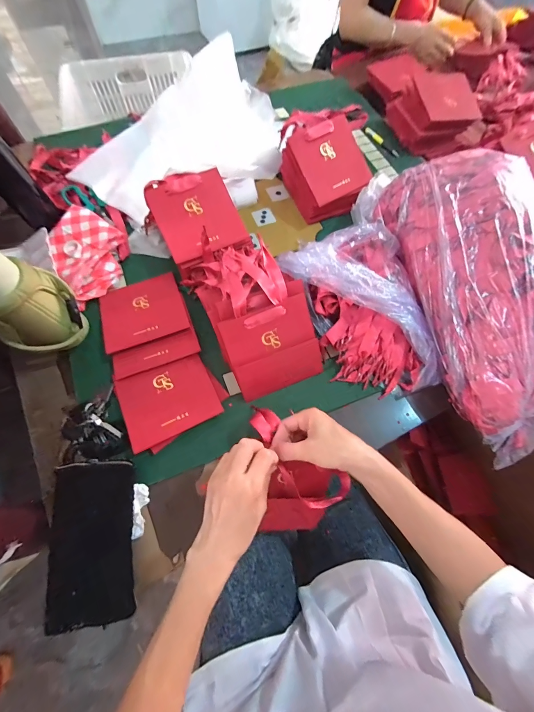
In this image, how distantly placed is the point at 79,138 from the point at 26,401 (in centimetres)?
64.1

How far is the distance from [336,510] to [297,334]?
328 millimetres

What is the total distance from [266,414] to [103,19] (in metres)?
2.66

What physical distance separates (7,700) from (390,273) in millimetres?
1374

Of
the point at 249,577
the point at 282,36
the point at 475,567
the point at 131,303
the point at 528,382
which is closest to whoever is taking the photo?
the point at 475,567

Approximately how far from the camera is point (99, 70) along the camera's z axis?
41.49 inches

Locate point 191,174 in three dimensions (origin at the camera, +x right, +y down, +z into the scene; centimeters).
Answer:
(-13.4, -32.2, 52.8)

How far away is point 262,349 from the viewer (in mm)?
460

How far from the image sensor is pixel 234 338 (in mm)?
443

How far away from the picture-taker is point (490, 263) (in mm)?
445

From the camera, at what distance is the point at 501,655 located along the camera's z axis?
0.28 metres

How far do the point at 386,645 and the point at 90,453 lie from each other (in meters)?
0.50

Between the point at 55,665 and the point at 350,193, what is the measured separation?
1272mm

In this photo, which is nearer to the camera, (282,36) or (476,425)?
(476,425)

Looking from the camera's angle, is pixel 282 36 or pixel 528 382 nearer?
pixel 528 382

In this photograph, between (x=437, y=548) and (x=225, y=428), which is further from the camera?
(x=225, y=428)

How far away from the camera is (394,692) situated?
302 millimetres

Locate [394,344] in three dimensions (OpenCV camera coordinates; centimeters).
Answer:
(20.5, -1.8, 47.8)

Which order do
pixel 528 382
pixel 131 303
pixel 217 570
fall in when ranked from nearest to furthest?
pixel 217 570 < pixel 528 382 < pixel 131 303

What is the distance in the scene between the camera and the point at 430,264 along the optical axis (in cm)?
47.9

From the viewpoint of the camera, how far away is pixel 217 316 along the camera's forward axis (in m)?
0.44

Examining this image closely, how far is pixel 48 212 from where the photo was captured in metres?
0.57

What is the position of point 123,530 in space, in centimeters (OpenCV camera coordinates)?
(-19.3, 23.4, 39.9)
